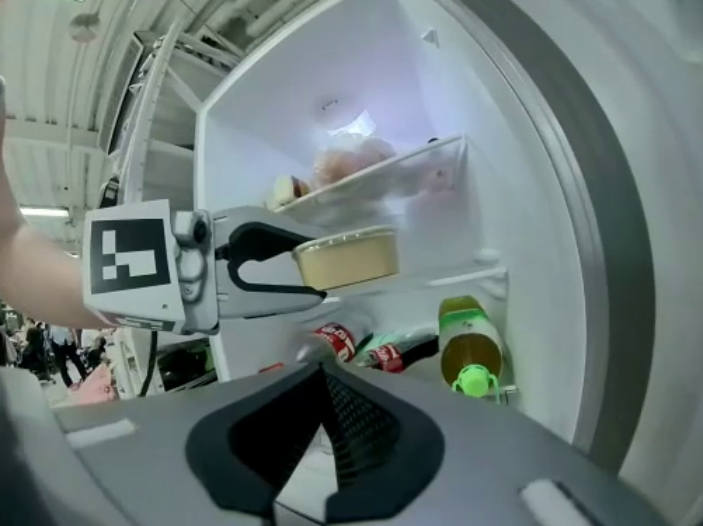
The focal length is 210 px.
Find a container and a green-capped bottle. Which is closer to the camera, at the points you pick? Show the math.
Container: at (362, 254), depth ~ 19.4 cm
Green-capped bottle: at (469, 337), depth ~ 24.5 cm
Comparison: 19.4 < 24.5
Closer to the camera: container
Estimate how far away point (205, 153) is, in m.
0.36
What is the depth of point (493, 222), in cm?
25.9
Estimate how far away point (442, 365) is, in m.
0.26
